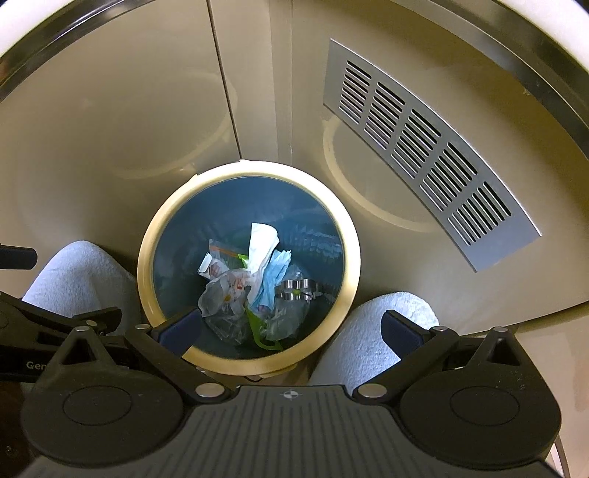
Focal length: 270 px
Q1. How far back from the lens is the spot at pixel (240, 71)? A rough figure will do. Tell me briefly.
A1. 299 mm.

Q2. What is the distance between the camera and the spot at pixel (480, 385)? A rough figure will do. Tell me briefly.
A2. Its depth is about 50 mm.

Q3. In this picture, how far from the camera is the silver vent grille at pixel (423, 154)? A rough figure will do. Tell me briefly.
A3. Approximately 209 mm.

Q4. The spot at pixel (440, 147) — depth? A rough figure will do. Tell me briefly.
A4. I'd estimate 189 mm.

Q5. What depth would a depth sensor at the camera report for the spot at pixel (324, 91)? A rough figure will do. Tell me briefly.
A5. Somewhere near 272 mm.

